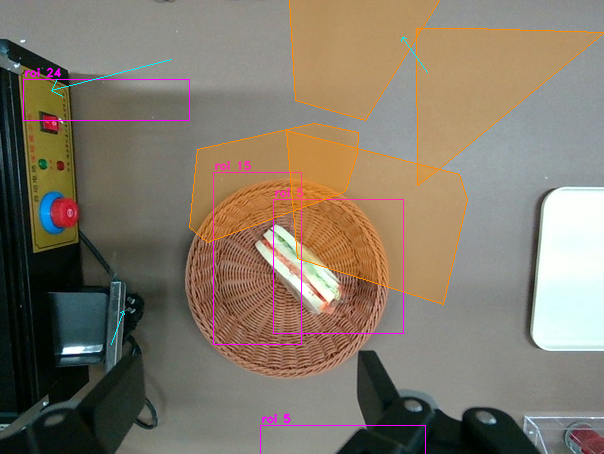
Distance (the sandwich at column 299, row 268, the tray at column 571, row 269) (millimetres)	448
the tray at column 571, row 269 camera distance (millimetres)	586
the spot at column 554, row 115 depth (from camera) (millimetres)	561
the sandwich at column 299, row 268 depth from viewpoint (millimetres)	487
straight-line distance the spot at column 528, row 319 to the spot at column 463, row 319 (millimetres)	108
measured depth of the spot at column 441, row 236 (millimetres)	582
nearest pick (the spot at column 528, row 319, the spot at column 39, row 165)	spot at column 39, row 165
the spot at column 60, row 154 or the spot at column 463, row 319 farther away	spot at column 463, row 319
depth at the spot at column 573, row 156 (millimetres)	568
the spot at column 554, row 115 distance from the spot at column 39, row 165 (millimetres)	741
